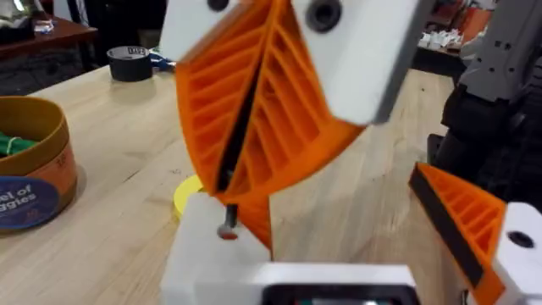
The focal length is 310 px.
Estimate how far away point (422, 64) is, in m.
1.708
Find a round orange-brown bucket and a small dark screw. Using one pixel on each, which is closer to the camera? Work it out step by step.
Round orange-brown bucket: pixel (38, 173), depth ≈ 30.0 cm
Small dark screw: pixel (520, 238), depth ≈ 14.7 cm
Depths: 14.7 < 30.0
Answer: small dark screw
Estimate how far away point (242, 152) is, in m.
0.130
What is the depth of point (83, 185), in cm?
39.2
